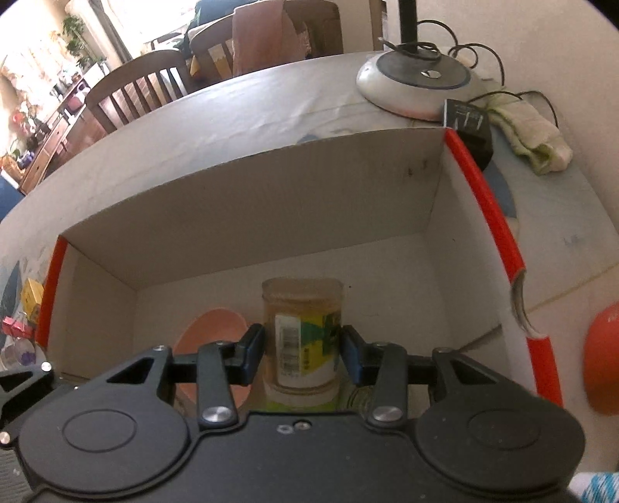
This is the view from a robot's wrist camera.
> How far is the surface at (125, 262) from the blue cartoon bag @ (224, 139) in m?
The camera can't see the blue cartoon bag from here.
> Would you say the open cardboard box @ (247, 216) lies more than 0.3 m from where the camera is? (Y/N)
N
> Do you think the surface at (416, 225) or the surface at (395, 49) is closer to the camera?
The surface at (416, 225)
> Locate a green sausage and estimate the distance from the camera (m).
There isn't a green sausage in this view.
